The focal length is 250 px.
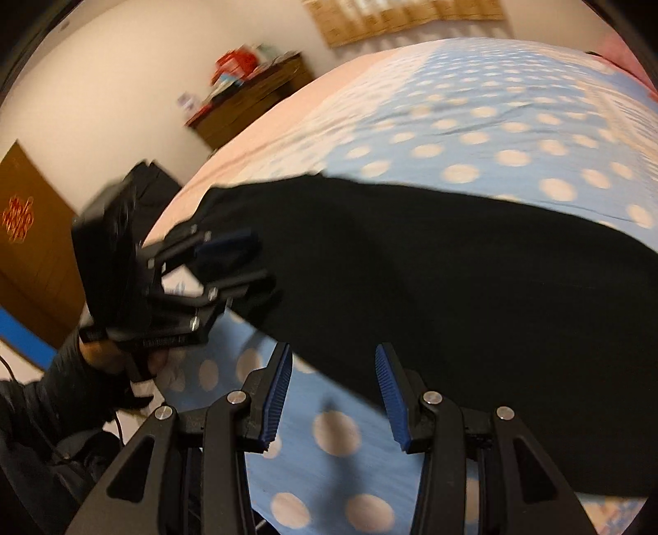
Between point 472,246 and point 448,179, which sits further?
point 448,179

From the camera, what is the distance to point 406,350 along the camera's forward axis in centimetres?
12.4

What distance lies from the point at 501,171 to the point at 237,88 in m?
2.026

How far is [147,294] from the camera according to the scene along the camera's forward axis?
0.136 meters

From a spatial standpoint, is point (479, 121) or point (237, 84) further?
point (237, 84)

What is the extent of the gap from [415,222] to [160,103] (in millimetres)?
2422

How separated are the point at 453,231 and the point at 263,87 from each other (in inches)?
87.37

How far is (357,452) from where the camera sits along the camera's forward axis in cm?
11.4

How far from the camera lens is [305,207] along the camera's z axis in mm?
229

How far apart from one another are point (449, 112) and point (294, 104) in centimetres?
57.4

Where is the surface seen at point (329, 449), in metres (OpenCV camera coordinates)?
(-0.002, 0.094, 0.121)

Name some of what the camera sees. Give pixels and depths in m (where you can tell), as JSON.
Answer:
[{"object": "brown dresser", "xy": [255, 103], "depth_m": 1.547}, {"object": "brown door", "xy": [29, 231]}]

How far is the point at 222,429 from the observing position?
60 millimetres

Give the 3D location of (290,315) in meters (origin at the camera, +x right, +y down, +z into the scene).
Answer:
(-0.028, 0.022, 0.174)

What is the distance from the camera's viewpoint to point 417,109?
10.80 inches

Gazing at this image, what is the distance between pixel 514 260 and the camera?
0.117 m

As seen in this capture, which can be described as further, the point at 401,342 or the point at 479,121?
the point at 479,121

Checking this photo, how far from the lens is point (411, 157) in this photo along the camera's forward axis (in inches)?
8.50
